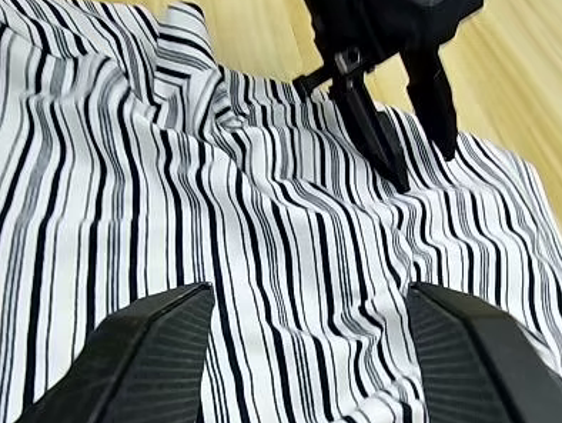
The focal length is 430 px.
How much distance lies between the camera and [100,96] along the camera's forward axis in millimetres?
253

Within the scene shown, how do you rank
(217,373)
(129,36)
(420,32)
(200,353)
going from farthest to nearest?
(129,36) → (420,32) → (217,373) → (200,353)

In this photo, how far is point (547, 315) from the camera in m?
0.224

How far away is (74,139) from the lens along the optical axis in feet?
0.753

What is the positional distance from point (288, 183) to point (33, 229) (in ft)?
0.396

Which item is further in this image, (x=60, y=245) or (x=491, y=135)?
(x=491, y=135)

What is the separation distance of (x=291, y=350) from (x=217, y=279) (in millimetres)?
46

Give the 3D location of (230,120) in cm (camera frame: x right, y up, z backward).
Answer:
(-2.9, 5.2, -26.5)

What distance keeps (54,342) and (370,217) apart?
0.158 meters

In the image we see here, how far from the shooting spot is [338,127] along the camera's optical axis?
0.280 metres

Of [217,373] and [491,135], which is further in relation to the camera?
[491,135]

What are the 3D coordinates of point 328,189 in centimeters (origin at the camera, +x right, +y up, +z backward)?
(2.7, 1.2, -24.6)

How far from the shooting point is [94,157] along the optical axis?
8.85 inches

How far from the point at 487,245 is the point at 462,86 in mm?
177

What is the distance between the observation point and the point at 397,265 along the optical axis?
0.222 meters

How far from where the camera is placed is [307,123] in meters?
0.276

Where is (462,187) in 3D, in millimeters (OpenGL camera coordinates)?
(117, 15, -273)

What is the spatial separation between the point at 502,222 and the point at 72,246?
23.7cm

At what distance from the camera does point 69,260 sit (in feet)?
0.613

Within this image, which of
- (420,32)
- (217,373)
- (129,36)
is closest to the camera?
(217,373)

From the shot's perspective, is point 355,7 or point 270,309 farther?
point 355,7

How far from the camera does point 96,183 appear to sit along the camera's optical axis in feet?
0.707

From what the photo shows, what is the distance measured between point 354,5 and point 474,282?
0.528ft
